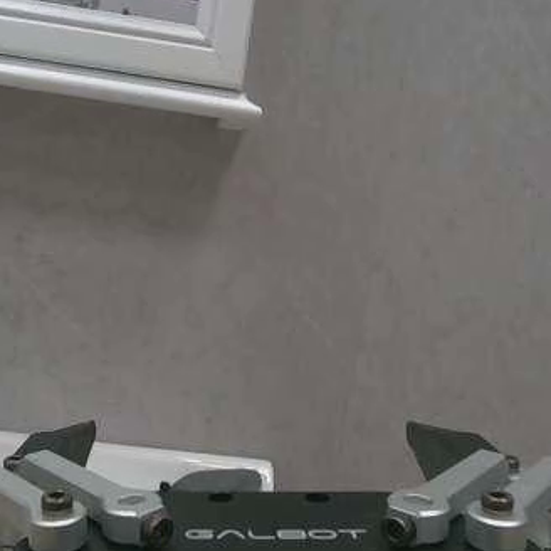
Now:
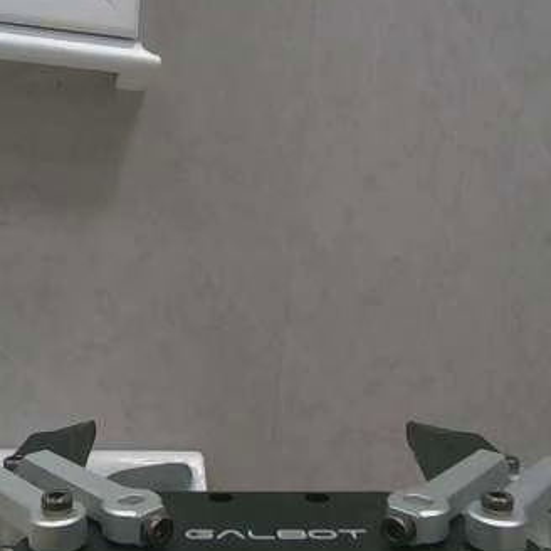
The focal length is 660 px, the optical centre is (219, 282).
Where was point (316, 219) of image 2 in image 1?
[394, 254]
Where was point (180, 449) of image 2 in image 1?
[248, 456]
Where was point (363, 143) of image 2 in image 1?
[444, 186]
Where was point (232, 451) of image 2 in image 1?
[301, 460]
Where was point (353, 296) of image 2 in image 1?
[424, 328]
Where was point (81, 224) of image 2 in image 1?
[178, 246]
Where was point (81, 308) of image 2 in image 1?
[172, 321]
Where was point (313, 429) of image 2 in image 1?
[377, 449]
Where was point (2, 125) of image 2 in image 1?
[116, 155]
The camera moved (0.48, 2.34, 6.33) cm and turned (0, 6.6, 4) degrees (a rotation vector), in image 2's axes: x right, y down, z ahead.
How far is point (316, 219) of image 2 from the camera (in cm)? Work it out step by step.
Match in image 1: (394, 254)
Lens distortion: small
Corrected for the turn = (394, 254) rotated by (0, -6.6, -4) degrees = (312, 245)
Parallax in y = 245 - 219 = 26 px
Pixels from centre = 245 - 282 = -37 px
Depth = (focal length × move down - pixels from centre × move ahead) / parallax = (660 × 2.34 - (-37) × 6.33) / 26 = (1544.4 - (-234.21)) / 26 = 1778.61 / 26 = 68.4 cm
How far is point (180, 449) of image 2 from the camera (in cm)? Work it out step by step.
Match in image 1: (248, 456)
Lens distortion: small
Corrected for the turn = (248, 456) rotated by (0, -6.6, -4) degrees = (184, 456)
Parallax in y = 456 - 449 = 7 px, too small to triangulate
Depth ≈ 70.8 cm
